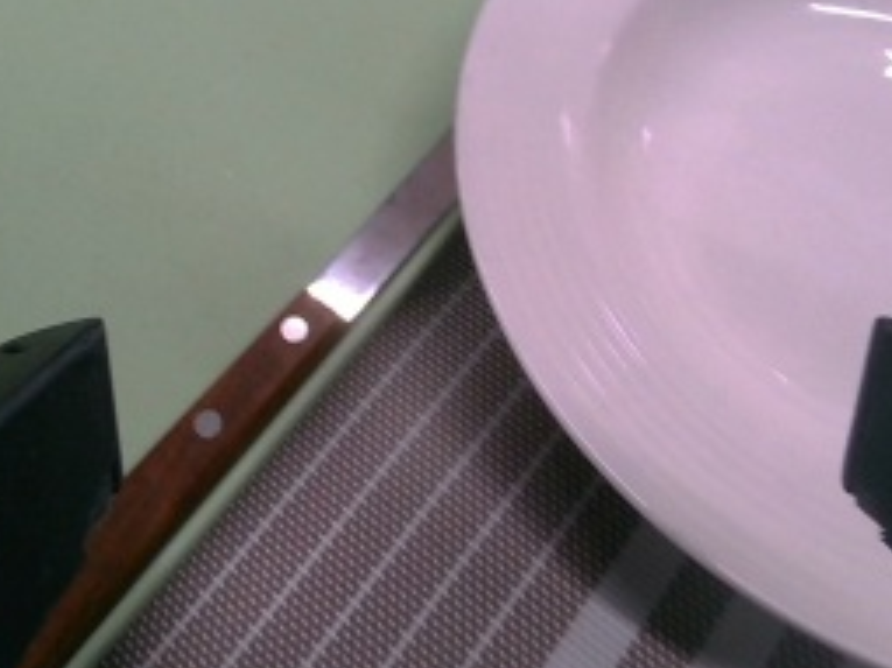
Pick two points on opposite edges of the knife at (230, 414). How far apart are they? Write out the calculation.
Physical span ≈ 1.5 cm
Edges: (205, 393), (256, 436)
Span in pixels = √((256 - 205)² + (436 - 393)²) = 67 px
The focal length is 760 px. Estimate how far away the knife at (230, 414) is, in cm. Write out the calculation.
Distance = focal length · physical span / span in pixels = 760 · 1.5 / 67 = 17.0 cm
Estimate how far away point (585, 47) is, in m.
0.17
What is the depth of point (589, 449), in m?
0.14
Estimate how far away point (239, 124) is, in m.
0.21
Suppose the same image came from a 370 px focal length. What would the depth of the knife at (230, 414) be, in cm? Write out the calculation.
Distance = focal length · physical span / span in pixels = 370 · 1.5 / 67 = 8.3 cm
